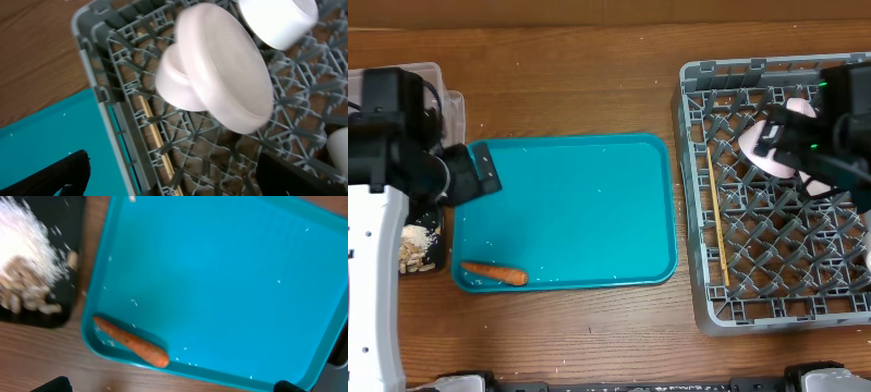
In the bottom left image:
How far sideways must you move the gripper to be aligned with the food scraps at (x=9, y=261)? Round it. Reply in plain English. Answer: Close to 0.21 meters left.
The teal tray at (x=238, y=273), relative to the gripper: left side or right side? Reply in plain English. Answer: I'm going with right.
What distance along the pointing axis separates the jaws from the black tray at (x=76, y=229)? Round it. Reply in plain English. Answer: Approximately 0.23 meters.
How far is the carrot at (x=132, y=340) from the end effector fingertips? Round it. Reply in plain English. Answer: Close to 0.22 meters.
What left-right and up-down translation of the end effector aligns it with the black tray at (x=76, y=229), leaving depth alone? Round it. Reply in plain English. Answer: Correction is 0.13 meters left and 0.05 meters up.
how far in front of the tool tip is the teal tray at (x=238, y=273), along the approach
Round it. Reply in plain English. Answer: 0.25 meters or so.
